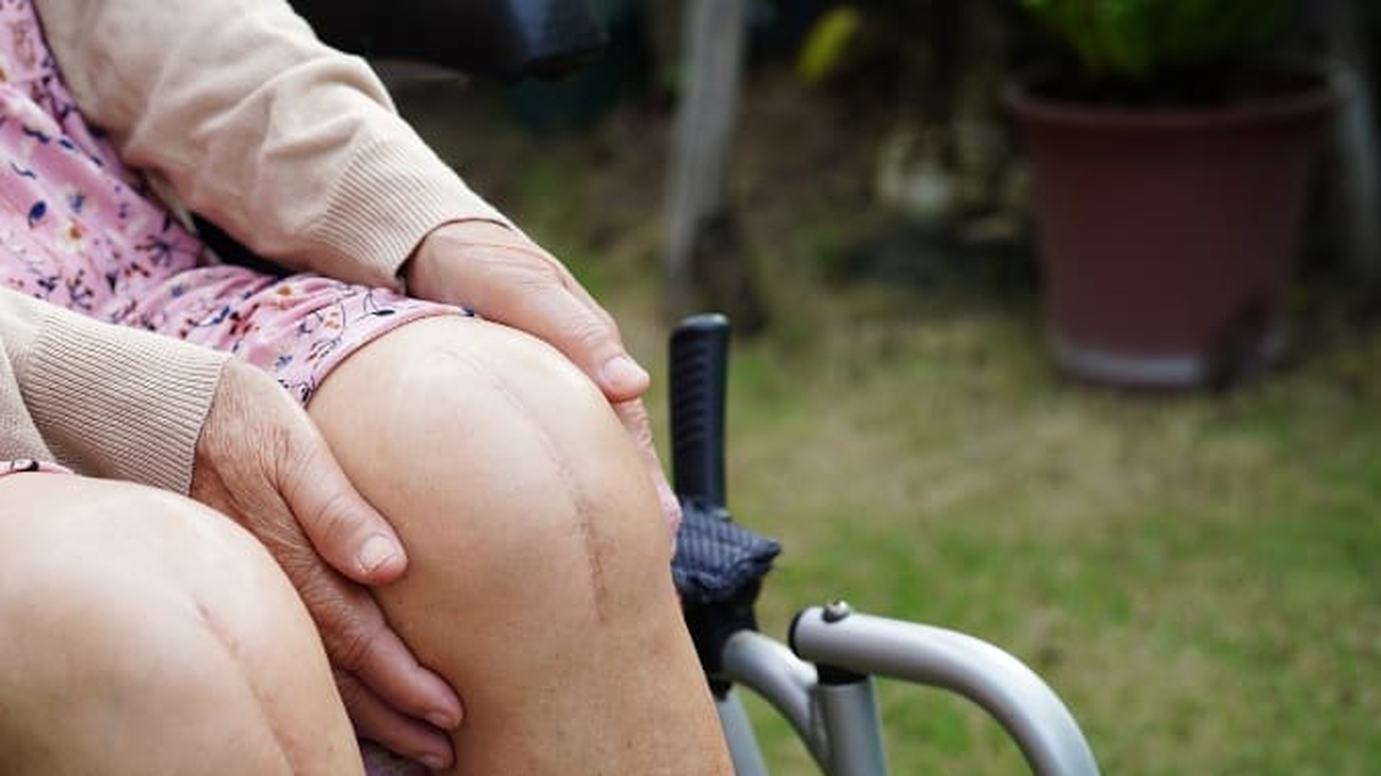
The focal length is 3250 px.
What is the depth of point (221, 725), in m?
1.125
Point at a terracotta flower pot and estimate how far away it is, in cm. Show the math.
Pixel: (1169, 227)
Opposite edges: (1087, 378), (1271, 76)
Apparent size = sqrt((1271 - 1087)^2 + (378 - 76)^2) = 354 px
True size ≈ 32.1 cm
Distance = focal length * true size / apparent size = 3250 * 32.1 / 354 = 294.7 cm
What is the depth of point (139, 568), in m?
1.142
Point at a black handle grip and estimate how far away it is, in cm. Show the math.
Pixel: (697, 407)
Opposite edges: (699, 315), (699, 503)
Apparent size = 503 - 315 = 188 px
True size ≈ 8.7 cm
Distance = focal length * true size / apparent size = 3250 * 8.7 / 188 = 150.4 cm
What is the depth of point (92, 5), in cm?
147.1
